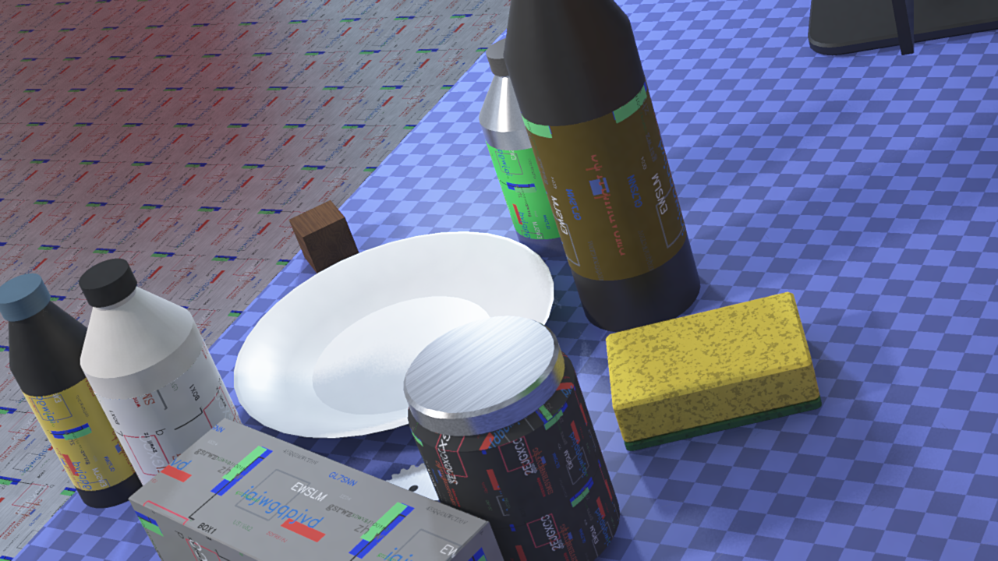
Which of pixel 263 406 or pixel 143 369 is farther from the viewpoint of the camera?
pixel 263 406

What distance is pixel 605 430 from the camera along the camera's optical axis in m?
0.975

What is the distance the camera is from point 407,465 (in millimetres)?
1001

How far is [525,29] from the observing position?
95.3 centimetres

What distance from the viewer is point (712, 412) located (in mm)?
937

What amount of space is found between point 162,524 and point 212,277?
2.170 metres

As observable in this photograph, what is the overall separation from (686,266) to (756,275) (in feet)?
0.160

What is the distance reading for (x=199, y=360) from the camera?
985 mm

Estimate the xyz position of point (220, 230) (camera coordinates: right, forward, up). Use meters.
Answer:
(-0.527, 3.201, 0.095)

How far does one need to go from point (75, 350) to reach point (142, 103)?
2.905 meters

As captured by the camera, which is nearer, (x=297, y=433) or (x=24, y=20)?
(x=297, y=433)

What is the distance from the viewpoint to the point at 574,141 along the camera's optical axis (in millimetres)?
975

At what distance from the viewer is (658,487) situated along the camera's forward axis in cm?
92.1

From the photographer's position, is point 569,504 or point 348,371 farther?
point 348,371

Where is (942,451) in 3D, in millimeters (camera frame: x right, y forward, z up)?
(230, 881, -89)

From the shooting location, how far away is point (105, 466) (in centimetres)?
103.6

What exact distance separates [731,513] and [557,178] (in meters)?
0.231
